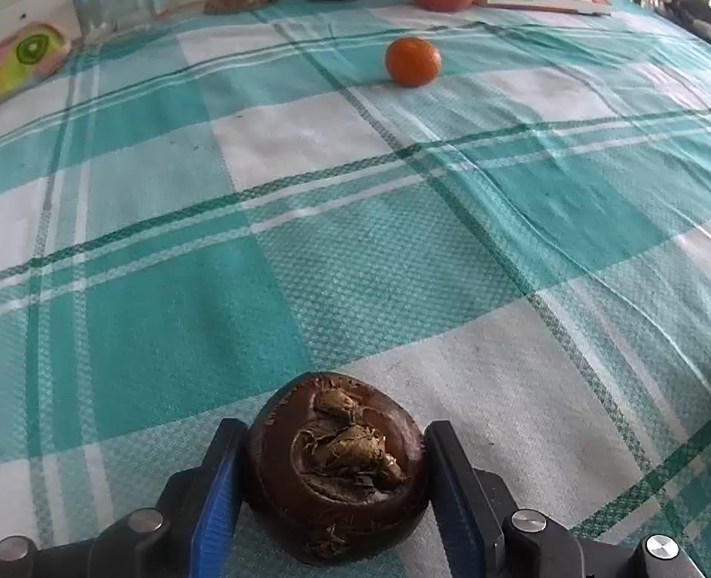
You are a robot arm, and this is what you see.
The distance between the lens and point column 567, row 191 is 205 mm.
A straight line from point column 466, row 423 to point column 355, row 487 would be 48 mm long.
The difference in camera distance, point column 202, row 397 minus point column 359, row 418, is 30 mm.
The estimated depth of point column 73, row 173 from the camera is 217 mm.
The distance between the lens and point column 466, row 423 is 129 mm.
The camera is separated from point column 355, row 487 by 94 mm.
